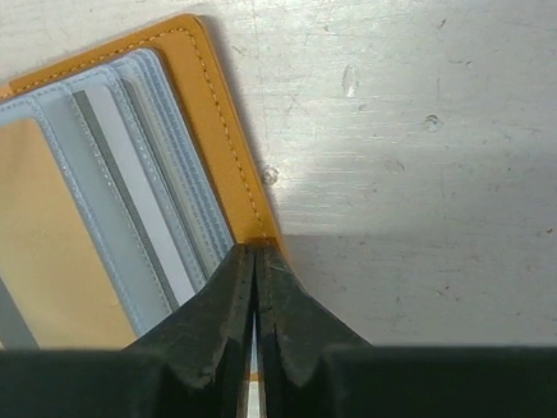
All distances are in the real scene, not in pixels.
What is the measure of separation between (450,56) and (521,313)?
6.5cm

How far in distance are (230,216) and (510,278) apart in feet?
0.23

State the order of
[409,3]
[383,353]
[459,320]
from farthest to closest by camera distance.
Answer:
[459,320] > [409,3] > [383,353]

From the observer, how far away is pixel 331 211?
144mm

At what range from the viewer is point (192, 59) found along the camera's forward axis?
0.450ft

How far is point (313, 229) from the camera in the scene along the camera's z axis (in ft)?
0.48

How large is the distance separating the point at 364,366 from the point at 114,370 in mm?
15

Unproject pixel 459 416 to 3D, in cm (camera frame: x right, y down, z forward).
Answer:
(1.0, 1.2, 3.2)

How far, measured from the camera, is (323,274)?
0.15 metres

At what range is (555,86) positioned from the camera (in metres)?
0.12

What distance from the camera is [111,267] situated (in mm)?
157

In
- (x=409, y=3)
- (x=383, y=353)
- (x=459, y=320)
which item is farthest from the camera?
(x=459, y=320)

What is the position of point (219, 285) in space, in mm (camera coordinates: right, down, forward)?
(-12, 15, 110)

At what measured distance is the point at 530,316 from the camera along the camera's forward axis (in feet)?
0.45

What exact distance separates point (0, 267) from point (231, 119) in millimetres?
85

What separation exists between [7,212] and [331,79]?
0.325 feet

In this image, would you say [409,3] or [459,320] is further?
[459,320]

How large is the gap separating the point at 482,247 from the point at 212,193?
0.224 feet

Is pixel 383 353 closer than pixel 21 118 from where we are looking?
Yes

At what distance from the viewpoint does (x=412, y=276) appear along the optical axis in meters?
0.14

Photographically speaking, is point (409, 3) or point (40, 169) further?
point (40, 169)

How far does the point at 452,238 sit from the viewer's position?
137mm

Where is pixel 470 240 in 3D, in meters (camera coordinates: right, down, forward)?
(0.047, 0.008, 0.136)
